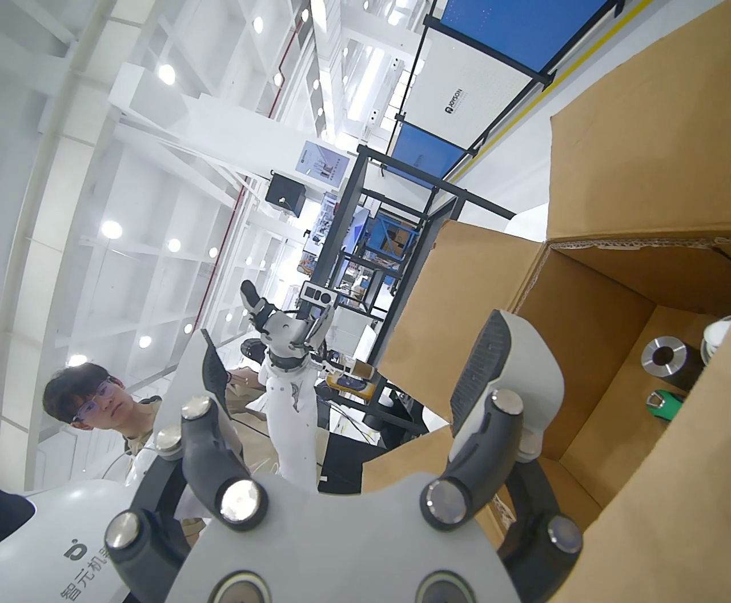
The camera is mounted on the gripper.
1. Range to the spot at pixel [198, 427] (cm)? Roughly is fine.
It's 7 centimetres away.
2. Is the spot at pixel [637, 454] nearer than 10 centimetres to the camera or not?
No.
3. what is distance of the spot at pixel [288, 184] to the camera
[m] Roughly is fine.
Somewhere near 3.88 metres.
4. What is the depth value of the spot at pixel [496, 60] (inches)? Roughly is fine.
Somewhere near 84 inches.
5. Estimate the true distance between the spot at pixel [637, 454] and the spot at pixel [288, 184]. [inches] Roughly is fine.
The distance is about 168 inches.
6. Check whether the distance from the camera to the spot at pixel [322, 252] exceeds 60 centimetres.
Yes.
